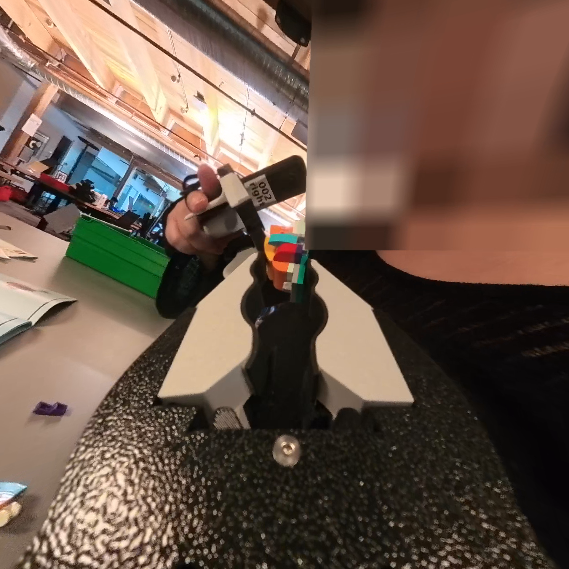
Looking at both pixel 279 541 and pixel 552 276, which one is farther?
pixel 552 276

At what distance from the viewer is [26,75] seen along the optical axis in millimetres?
4813

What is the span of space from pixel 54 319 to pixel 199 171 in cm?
25.1

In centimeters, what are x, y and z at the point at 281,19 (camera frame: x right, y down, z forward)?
(-2.6, -200.2, 180.5)

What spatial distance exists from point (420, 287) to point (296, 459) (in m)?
0.173

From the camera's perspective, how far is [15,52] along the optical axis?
14.559 ft

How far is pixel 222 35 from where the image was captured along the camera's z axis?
2.032 meters

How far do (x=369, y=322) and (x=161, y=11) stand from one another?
10.806 feet

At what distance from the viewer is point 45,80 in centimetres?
488.1

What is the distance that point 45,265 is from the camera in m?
0.426

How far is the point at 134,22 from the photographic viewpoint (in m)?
3.420

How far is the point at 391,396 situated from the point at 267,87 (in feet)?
9.568

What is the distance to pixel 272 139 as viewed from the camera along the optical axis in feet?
13.068

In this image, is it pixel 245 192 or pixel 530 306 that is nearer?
pixel 530 306

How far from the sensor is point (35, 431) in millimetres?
150

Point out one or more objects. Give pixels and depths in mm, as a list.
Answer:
- table (61, 348): 237 mm

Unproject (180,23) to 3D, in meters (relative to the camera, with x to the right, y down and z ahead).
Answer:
(-0.911, -2.285, 2.093)

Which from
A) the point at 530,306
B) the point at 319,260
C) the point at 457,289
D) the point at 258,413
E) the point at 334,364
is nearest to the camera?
the point at 334,364
